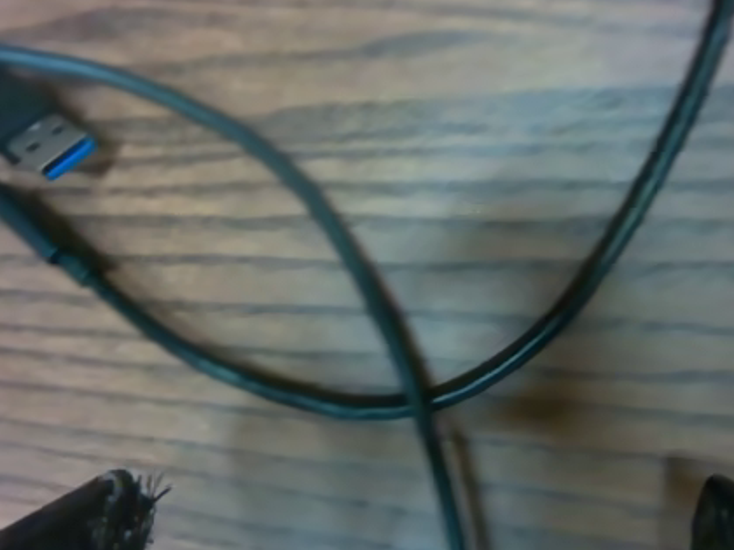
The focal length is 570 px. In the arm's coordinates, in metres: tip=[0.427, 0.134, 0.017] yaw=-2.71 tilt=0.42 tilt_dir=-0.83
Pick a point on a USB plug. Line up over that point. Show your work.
USB plug: at (0, 107)
Going straight down, the gripper lands at: (443, 459)
Offset right in the image ≈ -0.107 m
Offset up in the image ≈ 0.078 m
Image right, in the arm's axes = (cos(yaw), sin(yaw)) = (cos(-2.71), sin(-2.71)) = (-0.908, -0.418)
Image up, in the arm's axes = (-sin(yaw), cos(yaw)) = (0.418, -0.908)
Move = offset right · image right + offset up · image up = -0.107 · (-0.908, -0.418) + 0.078 · (0.418, -0.908) = (0.130, -0.026) m
New position = tip + move = (0.427, 0.134) + (0.130, -0.026) = (0.557, 0.108) m
Length of the move = √(0.130² + (-0.026)²) = 0.133 m
Lined up to begin with (within 0.02 m)? 0.133 ≥ 0.02, so no
